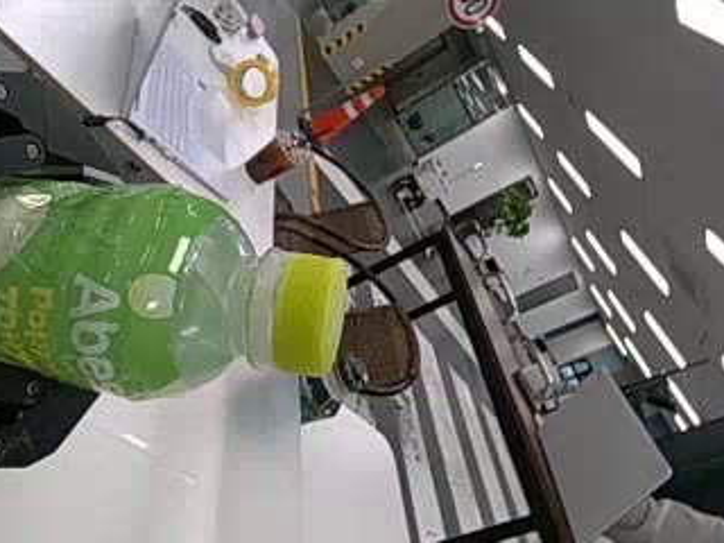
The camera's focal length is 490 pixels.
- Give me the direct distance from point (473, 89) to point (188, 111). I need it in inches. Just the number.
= 334.1
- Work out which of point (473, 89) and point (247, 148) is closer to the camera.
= point (247, 148)
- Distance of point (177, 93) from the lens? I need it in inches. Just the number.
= 36.3
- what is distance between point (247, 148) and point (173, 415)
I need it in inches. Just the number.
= 33.2
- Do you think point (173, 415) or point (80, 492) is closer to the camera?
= point (80, 492)
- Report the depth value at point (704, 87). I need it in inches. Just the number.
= 133.3
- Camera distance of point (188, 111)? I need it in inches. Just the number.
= 36.4
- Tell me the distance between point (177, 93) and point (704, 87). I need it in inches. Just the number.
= 145.3
